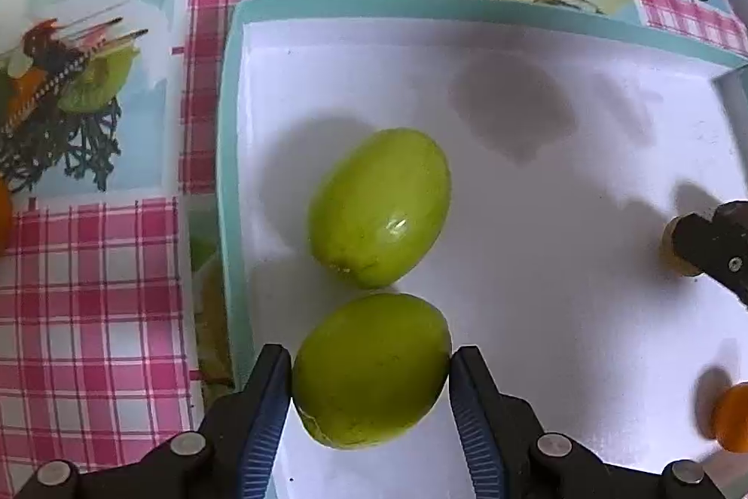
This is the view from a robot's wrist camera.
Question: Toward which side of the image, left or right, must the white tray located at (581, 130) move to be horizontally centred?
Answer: left

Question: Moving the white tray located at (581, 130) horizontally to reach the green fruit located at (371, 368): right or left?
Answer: left

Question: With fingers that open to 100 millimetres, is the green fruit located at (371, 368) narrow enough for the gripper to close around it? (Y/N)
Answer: Y

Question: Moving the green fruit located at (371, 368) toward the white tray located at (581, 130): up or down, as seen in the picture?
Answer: up

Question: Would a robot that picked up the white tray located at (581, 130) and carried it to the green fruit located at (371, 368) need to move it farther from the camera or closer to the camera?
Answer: closer

